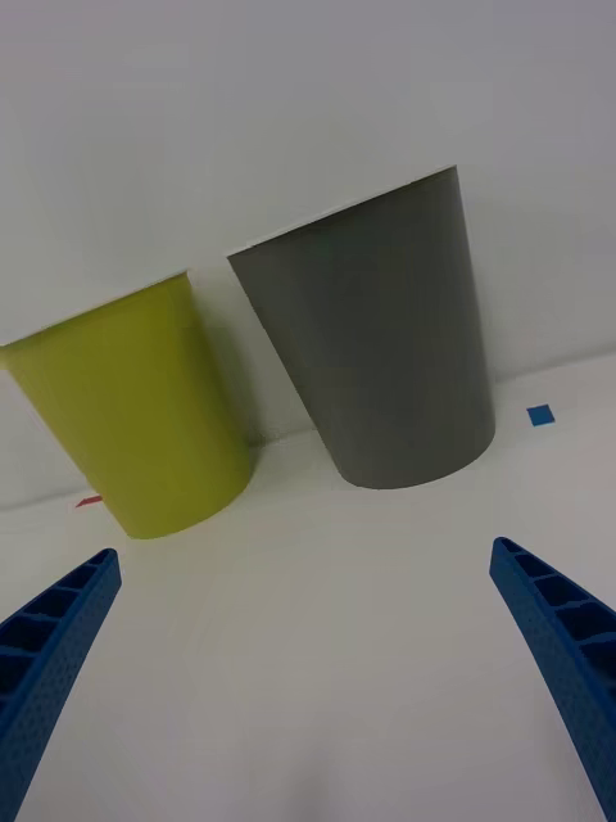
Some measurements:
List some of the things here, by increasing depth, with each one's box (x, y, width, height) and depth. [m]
gray cup: [228, 167, 267, 321], 0.358 m
yellow-green cup: [1, 274, 249, 264], 0.441 m

